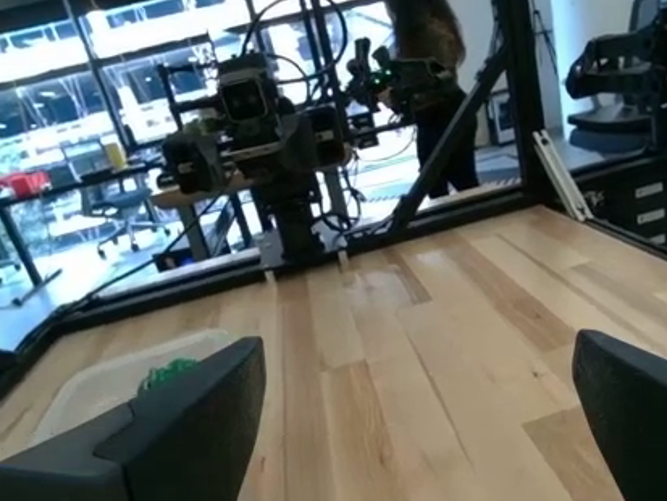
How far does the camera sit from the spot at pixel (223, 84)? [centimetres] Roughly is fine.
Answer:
Estimated at 58 centimetres.
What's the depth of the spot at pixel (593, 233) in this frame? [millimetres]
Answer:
Approximately 627 millimetres.
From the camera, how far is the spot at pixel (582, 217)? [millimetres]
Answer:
Somewhere near 677 millimetres.
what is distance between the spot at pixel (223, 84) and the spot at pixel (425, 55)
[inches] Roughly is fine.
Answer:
About 68 inches.
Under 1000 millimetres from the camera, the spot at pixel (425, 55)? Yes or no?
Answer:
no
